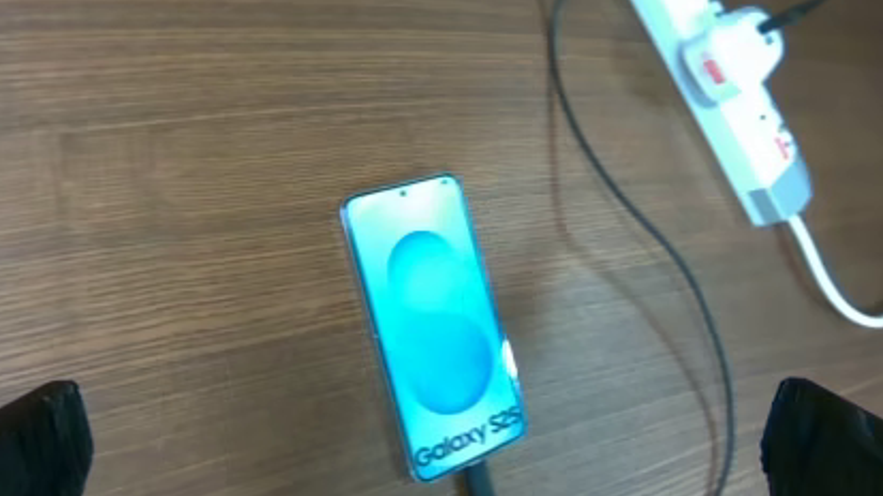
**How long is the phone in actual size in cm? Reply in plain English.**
Looks like 14.6 cm.

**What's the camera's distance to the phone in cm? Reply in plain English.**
The depth is 35.7 cm.

